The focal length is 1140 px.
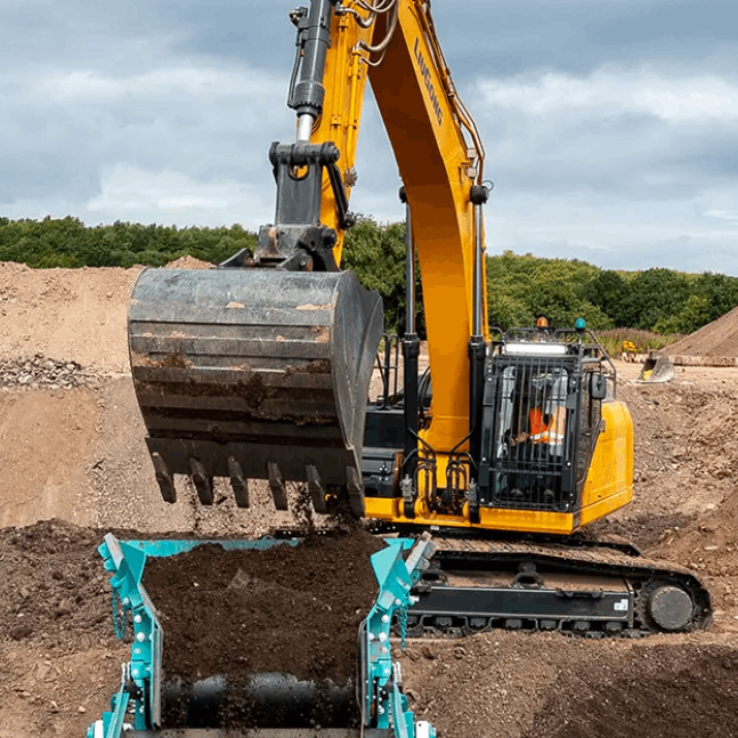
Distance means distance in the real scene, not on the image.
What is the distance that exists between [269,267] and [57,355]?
62.7ft

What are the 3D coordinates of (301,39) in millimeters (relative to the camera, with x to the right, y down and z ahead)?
(-374, -1834, 6316)

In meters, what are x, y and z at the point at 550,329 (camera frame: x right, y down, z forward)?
(1.68, -0.37, 10.69)

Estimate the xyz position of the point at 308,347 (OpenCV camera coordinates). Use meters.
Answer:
(-0.26, -0.09, 4.84)

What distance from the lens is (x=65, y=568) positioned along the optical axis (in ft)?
40.4

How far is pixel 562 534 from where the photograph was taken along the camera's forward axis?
1025 cm

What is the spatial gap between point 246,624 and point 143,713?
63 cm

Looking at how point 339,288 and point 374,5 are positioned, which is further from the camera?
point 374,5

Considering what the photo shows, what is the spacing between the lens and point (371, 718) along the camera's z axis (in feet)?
17.3

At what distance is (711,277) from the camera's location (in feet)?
175

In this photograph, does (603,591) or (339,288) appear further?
(603,591)

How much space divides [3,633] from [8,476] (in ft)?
31.9

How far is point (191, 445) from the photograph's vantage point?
17.1ft

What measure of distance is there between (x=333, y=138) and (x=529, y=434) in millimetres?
4398

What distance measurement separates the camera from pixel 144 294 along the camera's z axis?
5040 millimetres

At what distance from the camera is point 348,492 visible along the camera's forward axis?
537 cm

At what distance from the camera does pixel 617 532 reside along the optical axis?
675 inches

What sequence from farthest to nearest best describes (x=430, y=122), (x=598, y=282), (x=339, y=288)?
(x=598, y=282) → (x=430, y=122) → (x=339, y=288)

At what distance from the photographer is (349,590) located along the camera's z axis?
559cm

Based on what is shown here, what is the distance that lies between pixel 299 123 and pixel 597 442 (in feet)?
18.1

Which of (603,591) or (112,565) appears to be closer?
(112,565)

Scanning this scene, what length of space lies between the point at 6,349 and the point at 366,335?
19848 mm

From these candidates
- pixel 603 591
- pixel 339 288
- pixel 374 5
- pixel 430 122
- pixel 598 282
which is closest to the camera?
pixel 339 288
